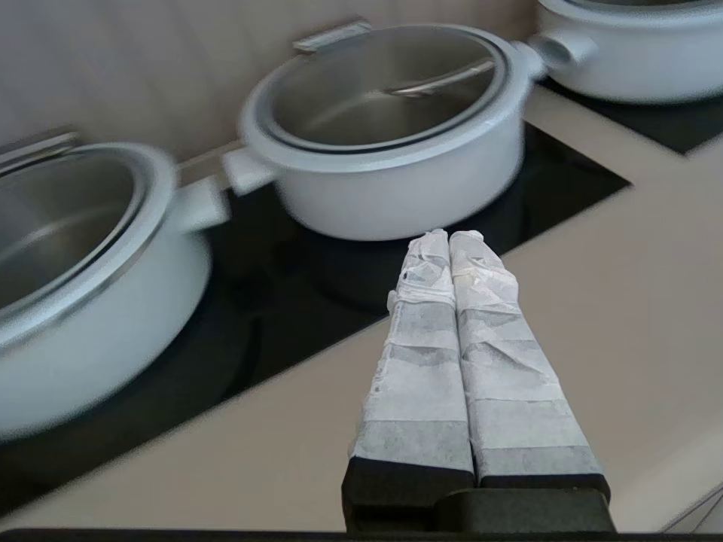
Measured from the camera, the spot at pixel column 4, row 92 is 0.67 metres away.
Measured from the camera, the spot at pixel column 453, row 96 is 0.67 metres away.
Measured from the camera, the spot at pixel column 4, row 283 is 0.59 metres away.
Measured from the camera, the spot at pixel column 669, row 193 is 0.52 metres away.
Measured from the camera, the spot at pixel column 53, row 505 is 0.42 metres away.
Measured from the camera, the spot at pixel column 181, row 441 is 0.43 metres away.
